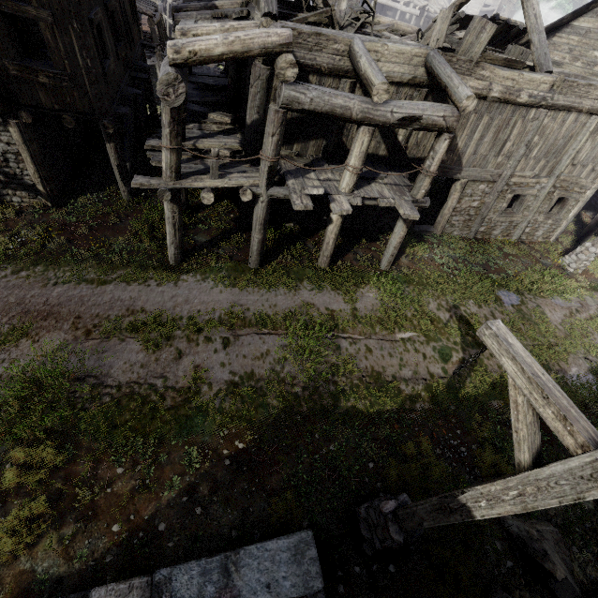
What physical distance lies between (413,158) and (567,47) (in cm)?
1056

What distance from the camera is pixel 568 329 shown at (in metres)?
10.3

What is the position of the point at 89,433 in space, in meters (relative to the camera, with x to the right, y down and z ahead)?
(-4.12, 2.65, 5.90)

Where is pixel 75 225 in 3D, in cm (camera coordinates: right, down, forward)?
(-718, -236, 962)

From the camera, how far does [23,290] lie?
24.9ft

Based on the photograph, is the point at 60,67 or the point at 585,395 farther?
the point at 585,395

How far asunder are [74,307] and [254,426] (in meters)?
5.33

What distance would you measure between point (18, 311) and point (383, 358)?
914cm

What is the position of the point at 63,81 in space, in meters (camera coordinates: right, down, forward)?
(-6.27, -5.79, 7.98)

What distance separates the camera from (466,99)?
722cm

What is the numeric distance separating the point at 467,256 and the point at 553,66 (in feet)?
34.0

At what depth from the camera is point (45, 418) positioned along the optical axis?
18.1 feet

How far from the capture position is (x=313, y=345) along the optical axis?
752cm

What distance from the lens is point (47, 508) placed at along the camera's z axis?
5056 millimetres

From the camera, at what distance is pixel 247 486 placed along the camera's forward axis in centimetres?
577

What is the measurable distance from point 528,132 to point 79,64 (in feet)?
46.2

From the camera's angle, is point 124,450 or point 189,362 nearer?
point 124,450

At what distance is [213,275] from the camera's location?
8.95 metres

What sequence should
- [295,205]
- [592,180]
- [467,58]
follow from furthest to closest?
[592,180] > [467,58] > [295,205]

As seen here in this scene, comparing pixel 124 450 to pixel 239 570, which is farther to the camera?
pixel 124 450

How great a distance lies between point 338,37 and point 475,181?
7.28 m

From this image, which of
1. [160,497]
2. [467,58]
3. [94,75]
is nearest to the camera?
[160,497]

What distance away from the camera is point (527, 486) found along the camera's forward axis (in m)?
2.75
